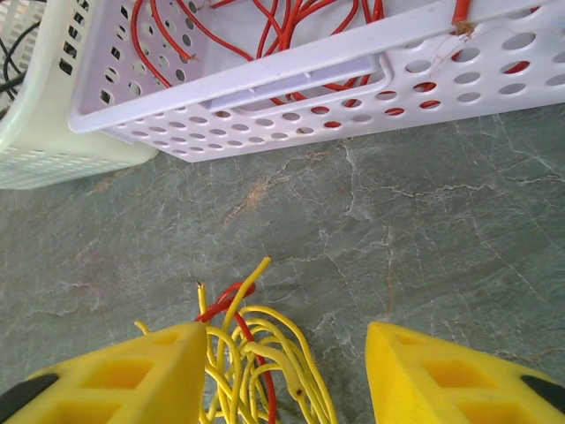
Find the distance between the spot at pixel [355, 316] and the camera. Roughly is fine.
~6 in
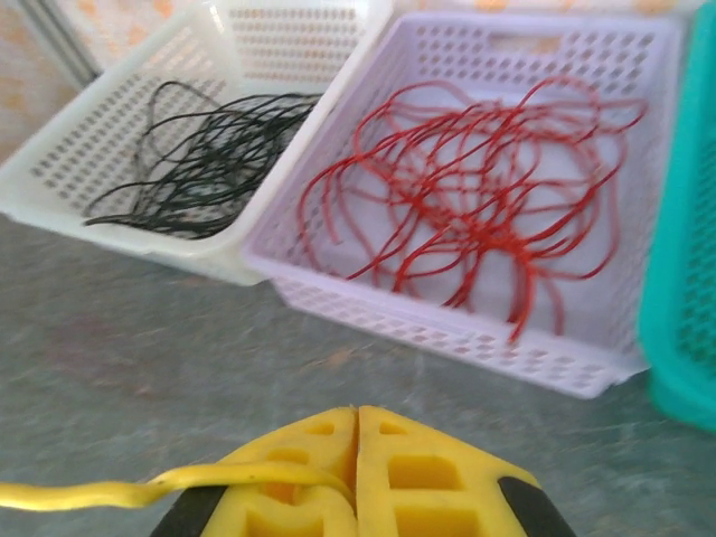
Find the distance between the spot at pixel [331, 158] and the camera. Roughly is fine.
~15 in
